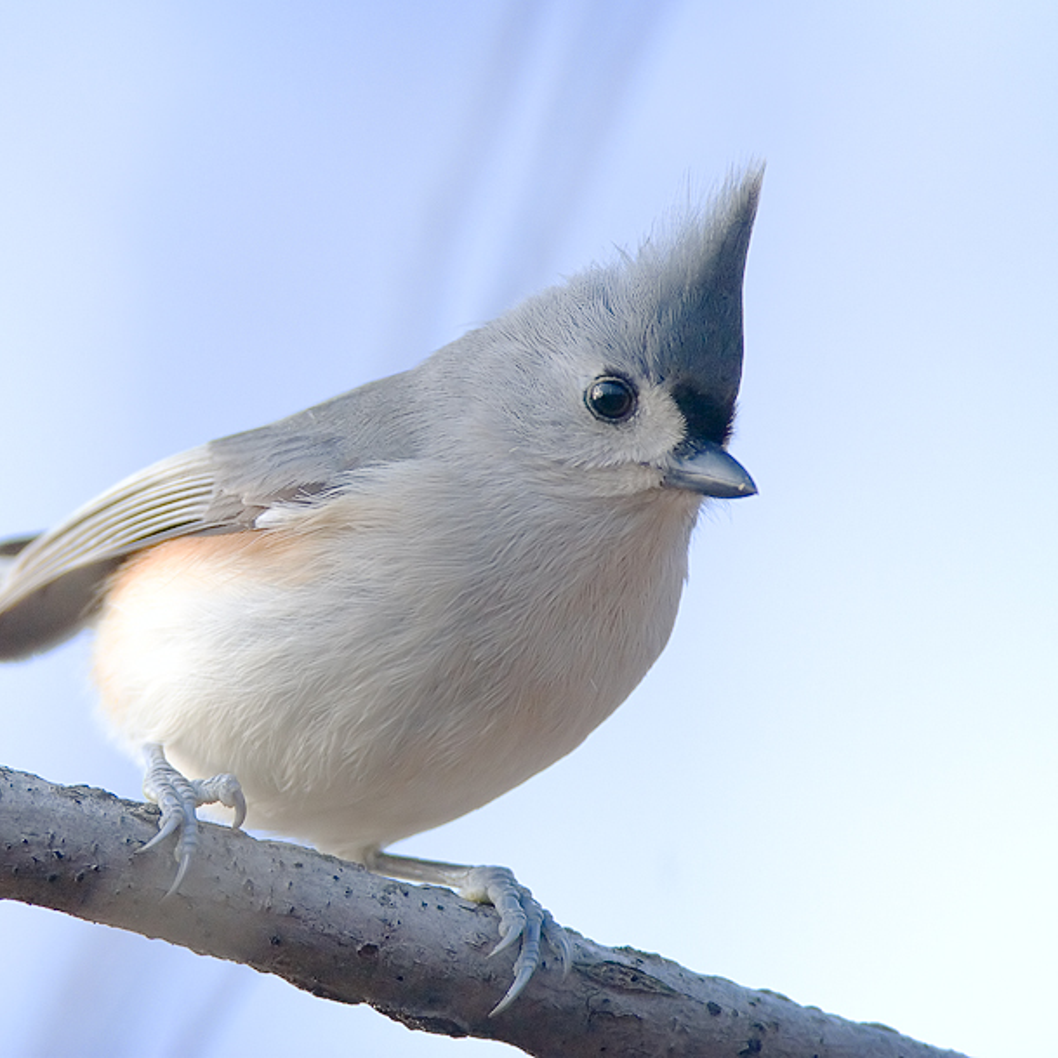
Determine whether the tufted titmouse is wider than 200 mm. nope
How far is the tufted titmouse from me, looking through this camera? (in millimetres) approximately 213 mm
